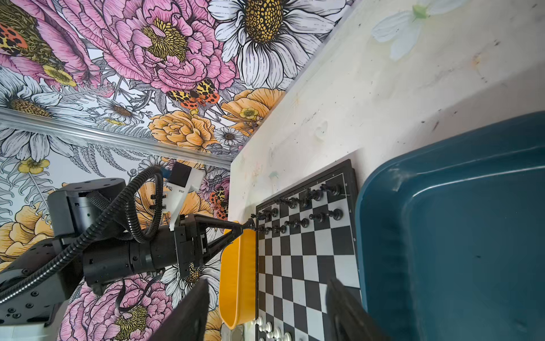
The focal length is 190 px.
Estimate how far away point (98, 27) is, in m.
0.407
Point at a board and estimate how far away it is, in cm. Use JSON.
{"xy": [303, 256], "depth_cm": 33.3}
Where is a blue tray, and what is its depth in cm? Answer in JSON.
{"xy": [451, 204], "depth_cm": 18.2}
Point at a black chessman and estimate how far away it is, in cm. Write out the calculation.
Pixel: (333, 189)
Edge pixels: (320, 188), (341, 190)
Span in pixels = sqrt((341 - 320)**2 + (190 - 188)**2) = 21 px
Actual span ~ 3.1 cm
Distance = focal length * actual span / span in pixels = 190 * 3.1 / 21 = 28.0 cm
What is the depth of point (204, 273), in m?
0.790
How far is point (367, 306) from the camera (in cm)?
17.7
